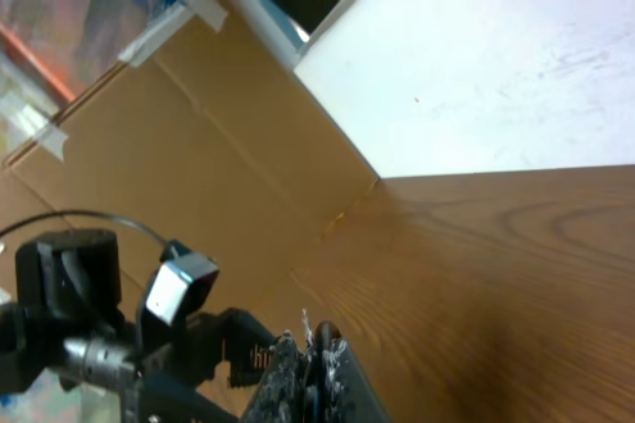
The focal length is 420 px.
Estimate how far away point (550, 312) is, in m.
0.403
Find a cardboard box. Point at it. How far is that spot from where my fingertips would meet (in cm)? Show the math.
Where the fingertips would meet: at (304, 380), depth ~ 9.5 cm
Cardboard box: at (211, 154), depth ~ 96.0 cm
Forward = object depth - fingertip depth = 96.0 - 9.5 = 86.5 cm
Right of the fingertips ~ -21.7 cm
Down from the fingertips ~ -20.5 cm
Straight-line distance = sqrt(forward**2 + right**2 + down**2) = sqrt(86.5**2 + (-21.7)**2 + (-20.5)**2) = 91.5 cm
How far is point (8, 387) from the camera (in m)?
0.306
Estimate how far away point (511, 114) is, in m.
0.566
